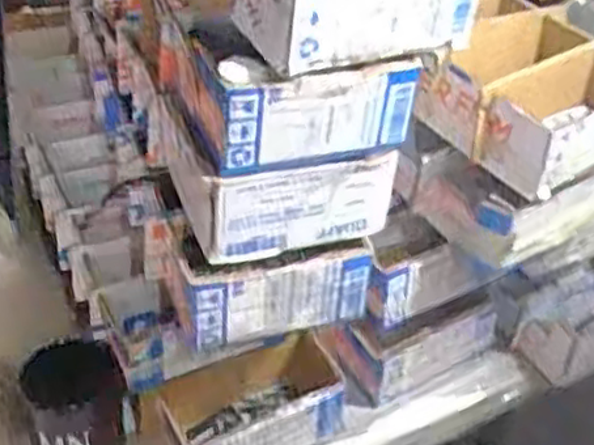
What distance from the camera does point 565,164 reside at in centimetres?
69.7

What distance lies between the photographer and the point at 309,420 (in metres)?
0.763

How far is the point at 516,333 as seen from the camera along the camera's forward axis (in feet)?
2.803

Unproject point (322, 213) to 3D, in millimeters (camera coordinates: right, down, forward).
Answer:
(20, -7, 650)

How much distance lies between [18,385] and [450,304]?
431 mm

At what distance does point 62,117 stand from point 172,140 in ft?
1.089

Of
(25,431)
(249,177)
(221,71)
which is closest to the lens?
(221,71)

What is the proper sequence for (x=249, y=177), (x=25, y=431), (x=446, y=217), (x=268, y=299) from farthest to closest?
(x=446, y=217)
(x=25, y=431)
(x=268, y=299)
(x=249, y=177)

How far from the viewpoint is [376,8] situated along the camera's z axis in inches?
21.47

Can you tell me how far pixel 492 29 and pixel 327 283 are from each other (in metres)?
0.314

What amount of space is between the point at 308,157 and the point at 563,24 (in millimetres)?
379

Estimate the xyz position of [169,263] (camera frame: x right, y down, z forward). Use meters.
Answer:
(-0.107, 0.034, 0.712)

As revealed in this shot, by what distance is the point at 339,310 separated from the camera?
700 millimetres

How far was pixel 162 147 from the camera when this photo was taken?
73.0cm

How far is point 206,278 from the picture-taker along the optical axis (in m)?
0.633

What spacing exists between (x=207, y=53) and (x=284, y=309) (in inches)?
8.40

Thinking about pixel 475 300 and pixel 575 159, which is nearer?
pixel 575 159

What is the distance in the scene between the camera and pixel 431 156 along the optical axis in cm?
79.2

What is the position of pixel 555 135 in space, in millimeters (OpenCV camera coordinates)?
(217, -73, 675)

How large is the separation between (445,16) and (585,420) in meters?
0.589

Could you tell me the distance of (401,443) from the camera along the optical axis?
2.707 feet

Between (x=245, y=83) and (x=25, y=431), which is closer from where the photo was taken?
(x=245, y=83)

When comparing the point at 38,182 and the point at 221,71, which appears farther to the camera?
the point at 38,182
